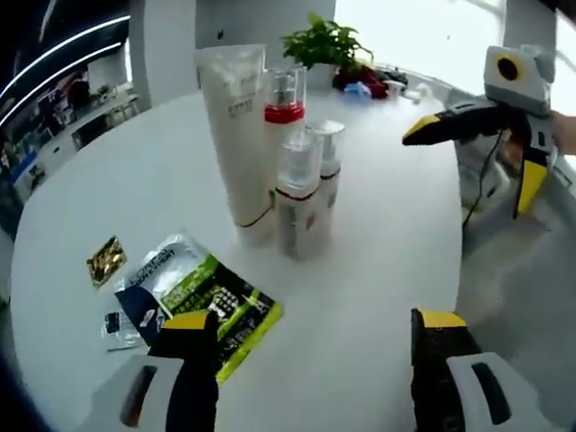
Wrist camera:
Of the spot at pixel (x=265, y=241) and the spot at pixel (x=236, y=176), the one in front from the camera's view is the spot at pixel (x=236, y=176).
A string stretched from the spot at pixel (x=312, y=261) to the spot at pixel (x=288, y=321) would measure 6.6 cm.
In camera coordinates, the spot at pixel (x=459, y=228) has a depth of 24.0 cm.
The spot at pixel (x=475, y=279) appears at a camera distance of 16.9 cm.
